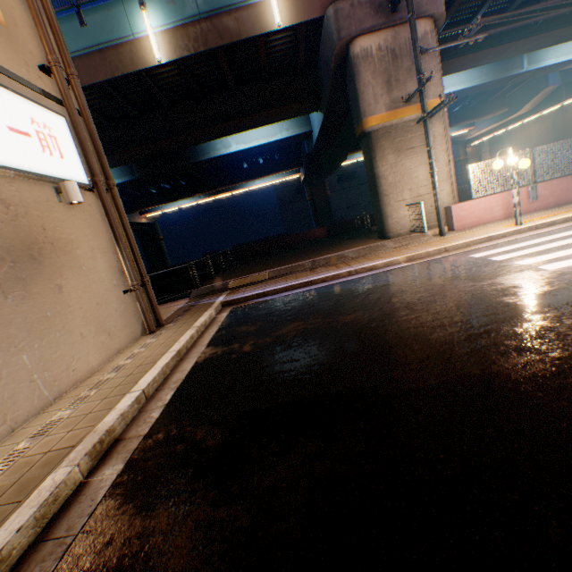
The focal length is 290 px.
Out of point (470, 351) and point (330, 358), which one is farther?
point (330, 358)

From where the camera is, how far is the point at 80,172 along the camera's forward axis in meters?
6.27

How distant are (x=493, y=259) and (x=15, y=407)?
962 cm

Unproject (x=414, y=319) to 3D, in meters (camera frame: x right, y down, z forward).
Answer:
(2.14, 0.56, 4.76)

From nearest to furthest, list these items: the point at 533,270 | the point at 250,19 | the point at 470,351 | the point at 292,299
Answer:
1. the point at 470,351
2. the point at 533,270
3. the point at 292,299
4. the point at 250,19

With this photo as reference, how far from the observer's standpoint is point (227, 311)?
859 cm

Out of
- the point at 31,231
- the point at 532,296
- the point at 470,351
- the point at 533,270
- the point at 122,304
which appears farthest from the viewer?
the point at 122,304

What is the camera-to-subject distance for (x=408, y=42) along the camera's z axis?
10844mm

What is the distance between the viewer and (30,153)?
16.6 ft

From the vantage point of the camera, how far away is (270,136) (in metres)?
20.4

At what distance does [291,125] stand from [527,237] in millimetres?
16896

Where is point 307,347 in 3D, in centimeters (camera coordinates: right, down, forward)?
(36, 102, 475)

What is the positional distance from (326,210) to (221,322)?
121 ft

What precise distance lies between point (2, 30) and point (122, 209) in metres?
3.64

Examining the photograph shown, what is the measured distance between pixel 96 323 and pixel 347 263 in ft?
25.3

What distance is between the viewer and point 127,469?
2961 millimetres

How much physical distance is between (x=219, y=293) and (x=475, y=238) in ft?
29.0

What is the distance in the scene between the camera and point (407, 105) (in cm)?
1128

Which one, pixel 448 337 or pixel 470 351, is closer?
pixel 470 351

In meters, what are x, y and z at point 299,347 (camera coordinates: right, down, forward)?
(0.23, 1.03, 4.83)

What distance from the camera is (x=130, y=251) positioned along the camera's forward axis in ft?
25.7

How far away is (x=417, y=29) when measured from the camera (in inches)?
423
